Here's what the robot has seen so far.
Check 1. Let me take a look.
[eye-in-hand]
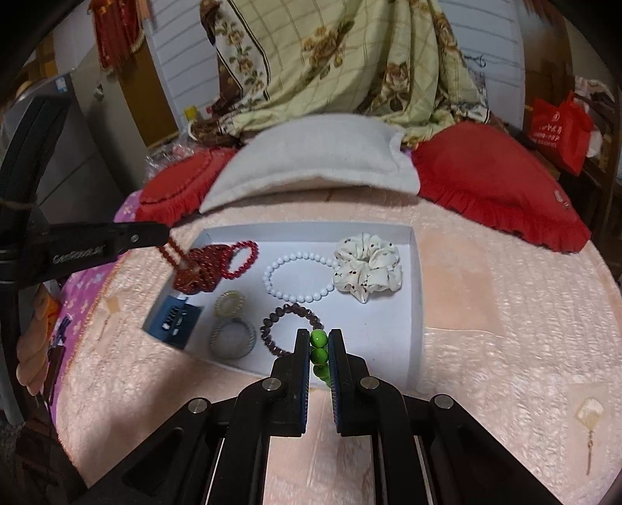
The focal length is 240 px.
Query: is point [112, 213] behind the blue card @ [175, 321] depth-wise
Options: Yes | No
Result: Yes
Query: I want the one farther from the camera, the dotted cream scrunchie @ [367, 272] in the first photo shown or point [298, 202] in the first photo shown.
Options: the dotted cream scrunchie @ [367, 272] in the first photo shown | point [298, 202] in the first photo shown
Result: point [298, 202] in the first photo shown
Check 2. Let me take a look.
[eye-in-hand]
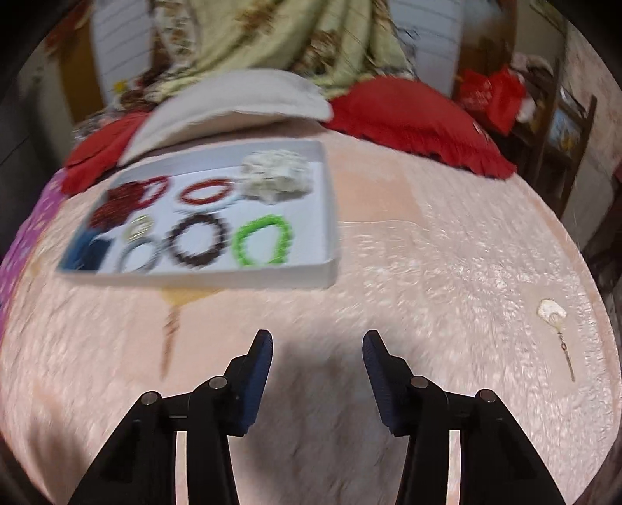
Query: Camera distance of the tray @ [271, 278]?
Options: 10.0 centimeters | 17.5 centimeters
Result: 17.5 centimeters
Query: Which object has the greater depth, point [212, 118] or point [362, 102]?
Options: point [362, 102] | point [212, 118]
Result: point [362, 102]
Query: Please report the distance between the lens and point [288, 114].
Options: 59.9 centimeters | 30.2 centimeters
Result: 30.2 centimeters
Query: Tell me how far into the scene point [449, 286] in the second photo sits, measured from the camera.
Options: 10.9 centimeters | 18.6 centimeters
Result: 18.6 centimeters
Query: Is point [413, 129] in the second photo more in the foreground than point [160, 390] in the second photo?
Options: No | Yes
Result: No
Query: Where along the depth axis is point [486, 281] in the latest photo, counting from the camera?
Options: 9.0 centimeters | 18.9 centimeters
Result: 18.9 centimeters
